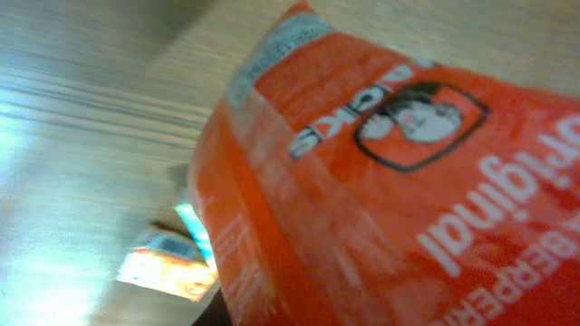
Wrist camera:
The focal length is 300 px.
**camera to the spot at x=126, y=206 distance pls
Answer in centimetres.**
25.6 centimetres from the camera.

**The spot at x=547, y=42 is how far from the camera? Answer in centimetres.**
Somewhere near 18.5 centimetres.

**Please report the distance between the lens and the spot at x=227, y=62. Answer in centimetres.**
19.4 centimetres, roughly.

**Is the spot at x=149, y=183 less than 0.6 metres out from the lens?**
Yep.

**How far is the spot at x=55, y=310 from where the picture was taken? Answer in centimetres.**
Approximately 33.3 centimetres.

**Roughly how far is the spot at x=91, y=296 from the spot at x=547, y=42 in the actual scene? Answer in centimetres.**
Around 46.1 centimetres.

